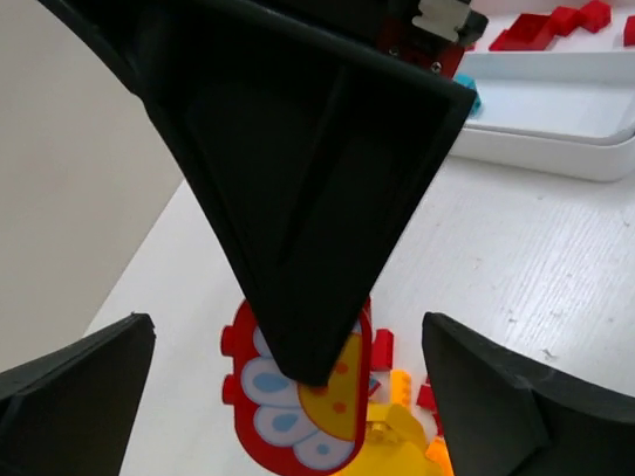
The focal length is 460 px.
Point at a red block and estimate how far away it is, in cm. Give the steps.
Pixel: (383, 347)
Edges: (382, 329), (382, 371)
Apparent size = 371 - 329 = 42 px
Real size ≈ 3.4 cm
Depth = focal length × real size / apparent size = 460 × 3.4 / 42 = 37.2 cm
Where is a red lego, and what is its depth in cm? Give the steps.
Pixel: (565, 18)
Edges: (555, 9), (574, 29)
Apparent size = √((574 - 555)² + (29 - 9)²) = 28 px
Real size ≈ 2.5 cm
Depth = focal length × real size / apparent size = 460 × 2.5 / 28 = 41.1 cm
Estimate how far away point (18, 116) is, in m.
0.475
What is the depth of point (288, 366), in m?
0.119
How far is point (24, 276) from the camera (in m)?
0.536
